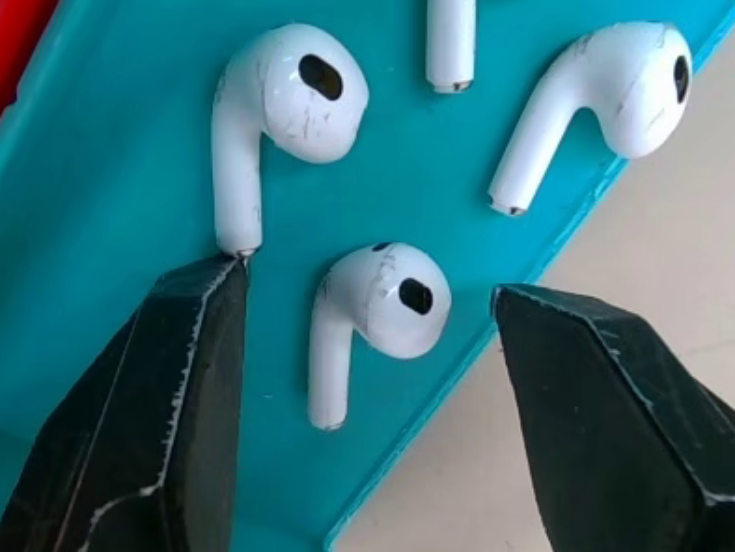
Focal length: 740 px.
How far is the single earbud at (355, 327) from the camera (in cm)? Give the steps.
Physical span ≈ 2.3 cm
Opposite edges: (307, 369), (434, 262)
Apparent span = √((434 - 307)² + (369 - 262)²) = 166 px
Depth = focal length · physical span / apparent span = 740 · 2.3 / 166 = 10.3 cm
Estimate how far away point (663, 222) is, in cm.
10.7
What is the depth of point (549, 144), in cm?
9.5
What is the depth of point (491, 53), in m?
0.10
